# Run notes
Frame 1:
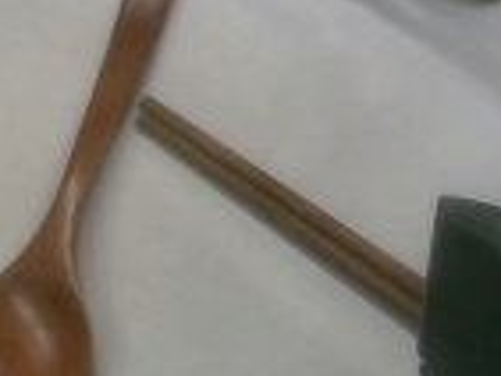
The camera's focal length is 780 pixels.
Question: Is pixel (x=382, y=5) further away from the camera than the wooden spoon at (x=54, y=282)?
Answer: Yes.

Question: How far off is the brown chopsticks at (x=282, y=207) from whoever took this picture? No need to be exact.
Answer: The range from the camera to the brown chopsticks at (x=282, y=207) is 22 centimetres.

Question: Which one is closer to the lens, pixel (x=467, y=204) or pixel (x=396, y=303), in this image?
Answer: In the comparison between pixel (x=467, y=204) and pixel (x=396, y=303), the closer to the camera is pixel (x=467, y=204).

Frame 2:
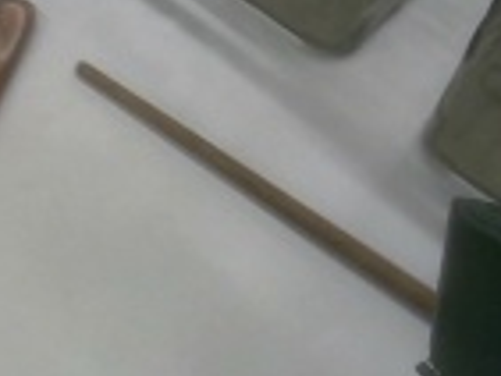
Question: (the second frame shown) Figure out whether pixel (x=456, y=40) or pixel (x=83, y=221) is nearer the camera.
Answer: Comparing how far pixel (x=83, y=221) and pixel (x=456, y=40) are from the camera, the nearer is pixel (x=83, y=221).

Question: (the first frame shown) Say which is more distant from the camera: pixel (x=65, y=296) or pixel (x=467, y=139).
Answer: Of pixel (x=65, y=296) and pixel (x=467, y=139), the one with the larger depth is pixel (x=467, y=139).

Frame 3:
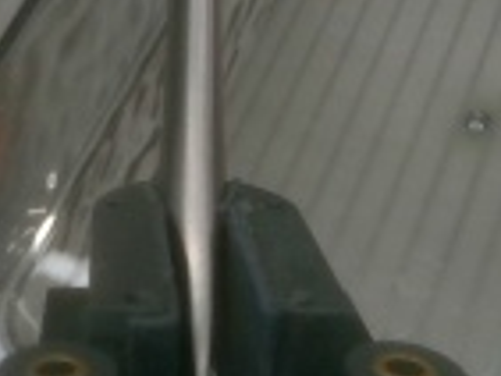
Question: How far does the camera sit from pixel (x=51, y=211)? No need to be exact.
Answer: The distance between the lens and pixel (x=51, y=211) is 24 centimetres.

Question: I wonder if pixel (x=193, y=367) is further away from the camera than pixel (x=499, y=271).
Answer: No.

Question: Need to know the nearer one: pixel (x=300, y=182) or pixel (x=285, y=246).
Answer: Of pixel (x=285, y=246) and pixel (x=300, y=182), the one nearer the lens is pixel (x=285, y=246).

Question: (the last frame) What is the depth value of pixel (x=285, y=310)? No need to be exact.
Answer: The photo places pixel (x=285, y=310) at a depth of 7 centimetres.

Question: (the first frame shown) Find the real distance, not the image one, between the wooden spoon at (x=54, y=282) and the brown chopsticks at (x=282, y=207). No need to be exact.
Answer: The brown chopsticks at (x=282, y=207) lie at a distance from the wooden spoon at (x=54, y=282) of about 7 centimetres.

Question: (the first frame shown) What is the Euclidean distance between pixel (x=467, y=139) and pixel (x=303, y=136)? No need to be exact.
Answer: Taking depth into account, pixel (x=467, y=139) and pixel (x=303, y=136) are 5 centimetres apart.

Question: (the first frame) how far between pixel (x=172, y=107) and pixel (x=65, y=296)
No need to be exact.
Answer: Straight-line distance, pixel (x=172, y=107) to pixel (x=65, y=296): 7 centimetres.

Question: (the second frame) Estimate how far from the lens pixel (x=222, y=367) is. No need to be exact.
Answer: Pixel (x=222, y=367) sits 20 centimetres from the camera.

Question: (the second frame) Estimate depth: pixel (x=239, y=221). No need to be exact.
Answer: The range from the camera to pixel (x=239, y=221) is 22 centimetres.

